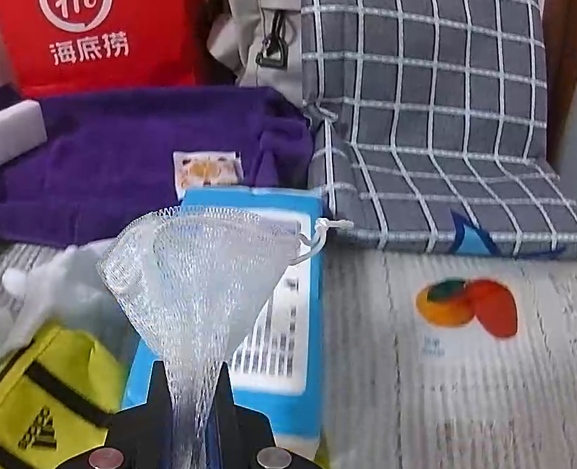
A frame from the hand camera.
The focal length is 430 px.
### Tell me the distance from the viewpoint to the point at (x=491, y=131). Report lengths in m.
approximately 0.398 m

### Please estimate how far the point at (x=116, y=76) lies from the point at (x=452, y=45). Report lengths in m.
approximately 0.355 m

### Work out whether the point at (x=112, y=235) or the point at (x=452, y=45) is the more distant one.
the point at (x=452, y=45)

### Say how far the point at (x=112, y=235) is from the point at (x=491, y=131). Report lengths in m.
approximately 0.369 m

